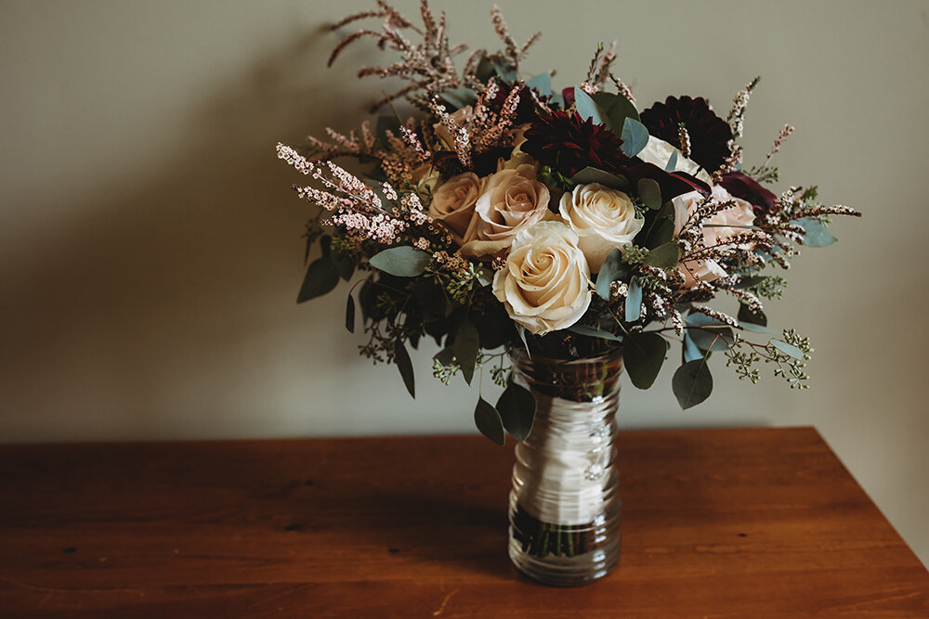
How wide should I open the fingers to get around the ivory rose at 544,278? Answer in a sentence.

From the image, the width of the ivory rose at 544,278 is estimated at 7.2 centimeters.

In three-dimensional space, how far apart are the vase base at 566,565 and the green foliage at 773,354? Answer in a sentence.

As the crow flies, the vase base at 566,565 to the green foliage at 773,354 is 27.4 centimeters.

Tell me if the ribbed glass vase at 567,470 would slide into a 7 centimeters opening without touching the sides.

no

